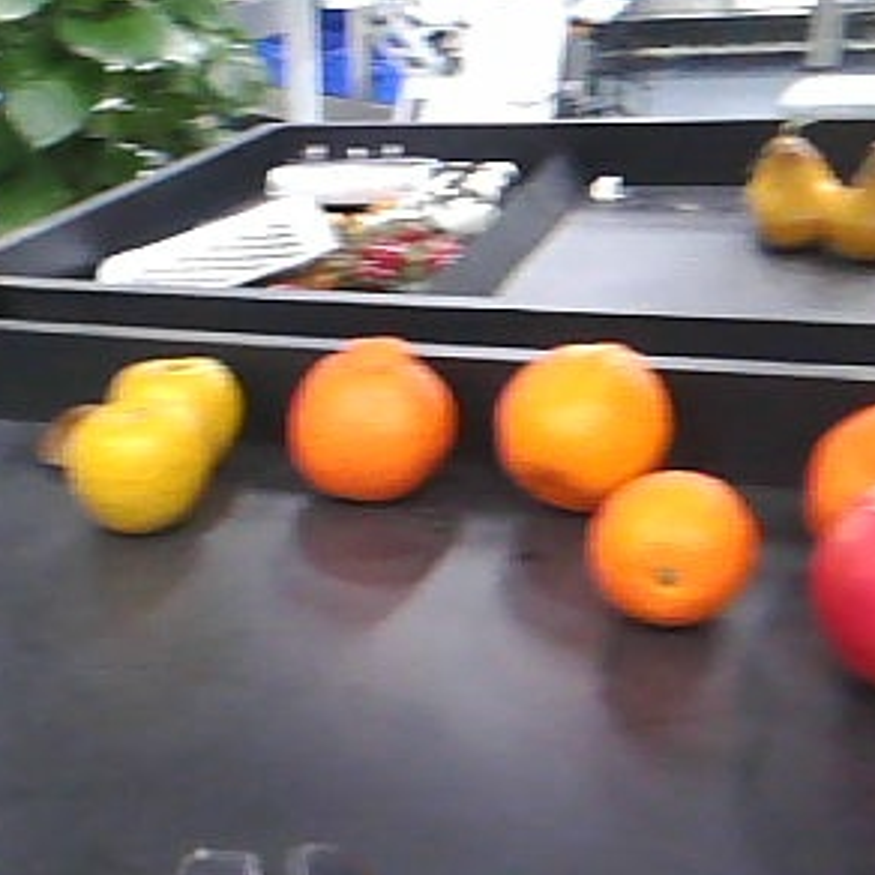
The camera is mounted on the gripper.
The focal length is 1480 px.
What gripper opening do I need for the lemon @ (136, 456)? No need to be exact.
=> approximately 9 centimetres
